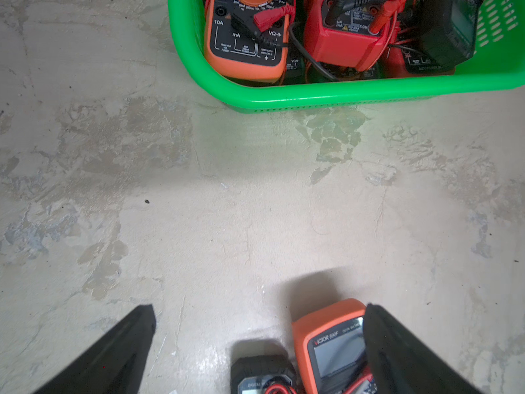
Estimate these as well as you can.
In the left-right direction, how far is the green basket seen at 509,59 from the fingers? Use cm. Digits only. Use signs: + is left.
-27.0

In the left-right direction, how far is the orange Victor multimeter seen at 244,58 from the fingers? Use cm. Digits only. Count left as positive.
+1.4

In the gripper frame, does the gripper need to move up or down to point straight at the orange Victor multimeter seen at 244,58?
up

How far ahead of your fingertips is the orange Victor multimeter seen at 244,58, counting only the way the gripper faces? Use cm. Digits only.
14.9

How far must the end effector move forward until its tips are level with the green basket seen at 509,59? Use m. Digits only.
0.212

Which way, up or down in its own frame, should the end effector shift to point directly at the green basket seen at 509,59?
up

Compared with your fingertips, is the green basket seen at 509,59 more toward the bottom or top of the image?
top

